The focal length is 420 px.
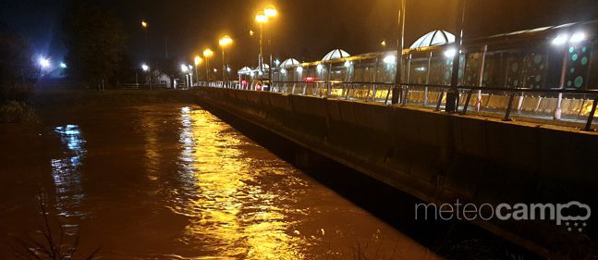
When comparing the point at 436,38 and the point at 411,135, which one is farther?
the point at 436,38

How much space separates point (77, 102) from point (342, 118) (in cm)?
4210

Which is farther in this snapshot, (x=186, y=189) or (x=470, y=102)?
(x=470, y=102)

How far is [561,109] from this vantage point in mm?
11939

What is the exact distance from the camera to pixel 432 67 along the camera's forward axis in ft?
63.6

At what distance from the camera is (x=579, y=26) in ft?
38.3

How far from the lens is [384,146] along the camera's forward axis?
9904 mm

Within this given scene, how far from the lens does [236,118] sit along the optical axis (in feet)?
86.6

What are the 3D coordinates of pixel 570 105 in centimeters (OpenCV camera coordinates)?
(771, -68, 1198)

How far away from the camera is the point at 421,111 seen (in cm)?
867

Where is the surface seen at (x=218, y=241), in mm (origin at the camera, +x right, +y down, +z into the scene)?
(-1235, 1717, 6415)

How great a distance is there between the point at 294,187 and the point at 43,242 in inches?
200

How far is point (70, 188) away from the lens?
941cm

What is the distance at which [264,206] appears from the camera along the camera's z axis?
819cm

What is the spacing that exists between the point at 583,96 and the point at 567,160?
7780 mm

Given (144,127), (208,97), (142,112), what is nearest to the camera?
(144,127)

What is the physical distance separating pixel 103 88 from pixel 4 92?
36.5 meters

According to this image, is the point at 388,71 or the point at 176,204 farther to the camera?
the point at 388,71

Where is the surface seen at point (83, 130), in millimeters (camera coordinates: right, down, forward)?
(-10669, 48, 20698)

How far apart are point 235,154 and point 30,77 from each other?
2842 centimetres

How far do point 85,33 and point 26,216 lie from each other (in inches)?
2482

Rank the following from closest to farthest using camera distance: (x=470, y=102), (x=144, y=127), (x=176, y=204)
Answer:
(x=176, y=204), (x=470, y=102), (x=144, y=127)

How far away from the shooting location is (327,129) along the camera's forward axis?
13149mm
